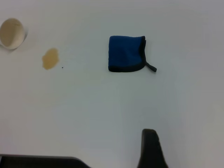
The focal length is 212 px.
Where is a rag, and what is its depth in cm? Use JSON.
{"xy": [126, 53], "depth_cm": 60.0}
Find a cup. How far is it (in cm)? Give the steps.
Location: (12, 33)
Opposite edges: (13, 18), (13, 49)
Apparent size = 49 − 18 = 31 px
True size ≈ 9.2 cm
Depth = focal length × true size ÷ apparent size = 212 × 9.2 ÷ 31 = 62.9 cm
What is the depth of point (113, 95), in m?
0.543
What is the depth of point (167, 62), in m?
0.591
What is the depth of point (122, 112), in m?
0.516
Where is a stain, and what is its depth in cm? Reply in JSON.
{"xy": [50, 58], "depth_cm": 61.7}
